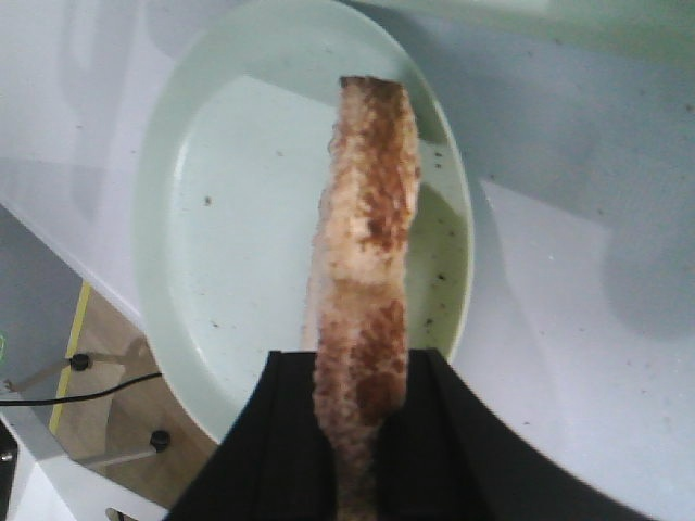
Pick the nearer of the spot at column 660, row 358 and the spot at column 648, row 50. -> The spot at column 648, row 50
Am I right that the spot at column 303, row 152 is closer to the camera than the spot at column 352, row 33, or not? -> No
what depth is the spot at column 149, row 221 at -> 277 mm
How far does the spot at column 421, row 419 lie from the point of view of this shot? -> 90 mm
Distance of the spot at column 173, row 361 from the lens? -> 263 mm
